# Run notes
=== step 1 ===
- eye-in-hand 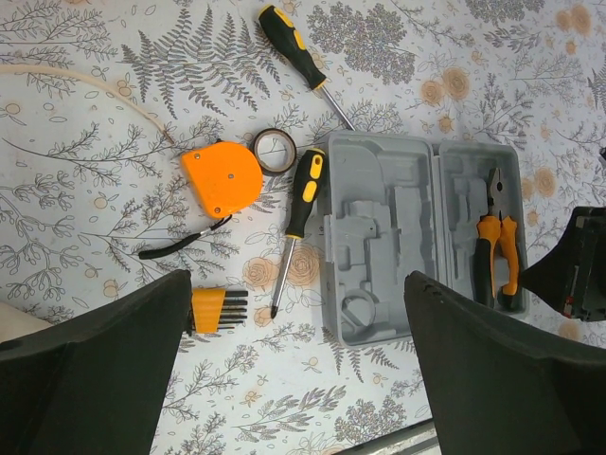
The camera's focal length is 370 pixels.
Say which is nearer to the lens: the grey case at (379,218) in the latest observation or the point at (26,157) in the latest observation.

the point at (26,157) in the latest observation

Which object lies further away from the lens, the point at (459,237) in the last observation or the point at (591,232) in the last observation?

the point at (459,237) in the last observation

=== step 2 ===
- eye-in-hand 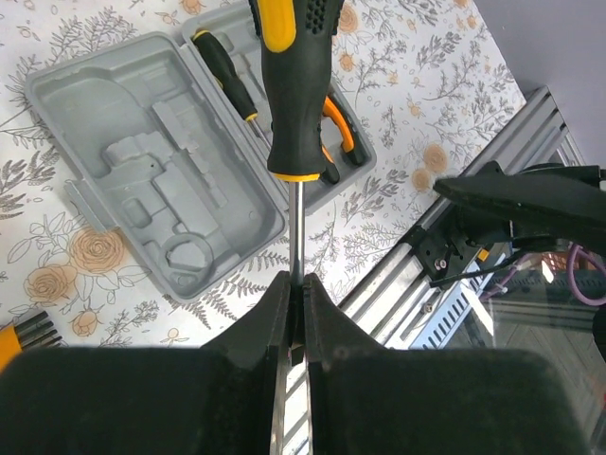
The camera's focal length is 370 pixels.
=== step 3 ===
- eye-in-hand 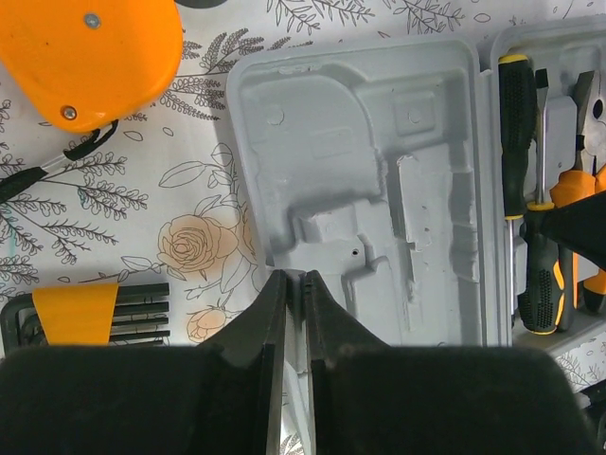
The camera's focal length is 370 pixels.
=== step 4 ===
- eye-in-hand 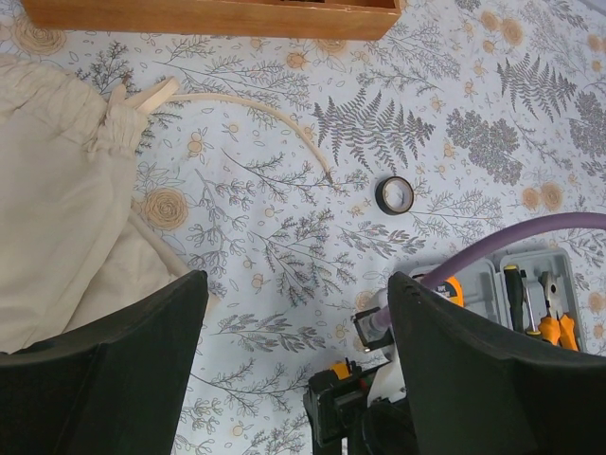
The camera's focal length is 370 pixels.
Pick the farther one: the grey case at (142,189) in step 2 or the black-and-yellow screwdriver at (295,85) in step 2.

the grey case

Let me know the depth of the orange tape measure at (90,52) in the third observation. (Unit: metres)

0.117 m

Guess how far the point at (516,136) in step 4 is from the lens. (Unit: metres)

0.492 m

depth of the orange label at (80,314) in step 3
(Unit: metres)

0.143 m

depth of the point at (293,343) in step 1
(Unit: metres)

0.336 m

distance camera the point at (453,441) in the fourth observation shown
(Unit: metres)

0.086 m

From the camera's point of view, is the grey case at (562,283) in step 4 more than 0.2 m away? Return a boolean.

true

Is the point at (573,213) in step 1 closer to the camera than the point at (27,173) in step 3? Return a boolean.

false

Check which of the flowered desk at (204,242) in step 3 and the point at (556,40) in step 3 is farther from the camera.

the point at (556,40) in step 3

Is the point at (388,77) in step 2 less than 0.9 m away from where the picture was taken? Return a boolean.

true

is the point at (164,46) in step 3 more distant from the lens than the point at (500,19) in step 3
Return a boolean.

false

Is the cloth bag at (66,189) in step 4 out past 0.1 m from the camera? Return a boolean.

true

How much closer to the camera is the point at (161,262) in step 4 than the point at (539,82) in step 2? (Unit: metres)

0.301 m

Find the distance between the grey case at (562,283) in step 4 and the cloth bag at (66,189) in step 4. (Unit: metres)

0.550 m

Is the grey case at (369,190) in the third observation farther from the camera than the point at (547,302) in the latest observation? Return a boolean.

false

